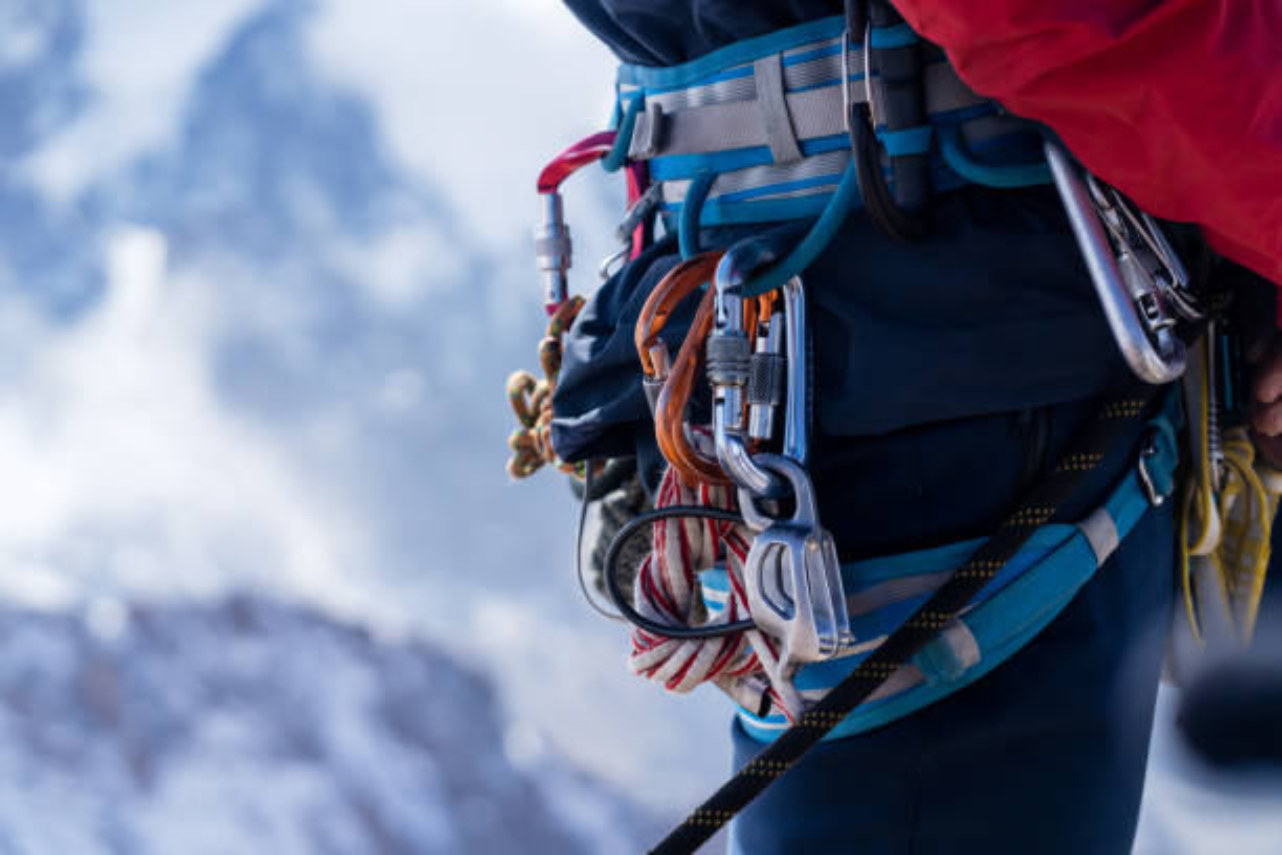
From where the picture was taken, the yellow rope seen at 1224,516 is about 0.994 m away.
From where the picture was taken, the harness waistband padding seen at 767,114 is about 0.872 m away.
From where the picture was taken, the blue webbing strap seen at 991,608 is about 0.872 m away.
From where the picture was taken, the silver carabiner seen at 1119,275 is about 0.825 m away.
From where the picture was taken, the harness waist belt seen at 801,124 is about 0.868 m away.
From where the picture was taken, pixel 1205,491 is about 0.953 m away.
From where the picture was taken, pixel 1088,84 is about 0.765 m away.
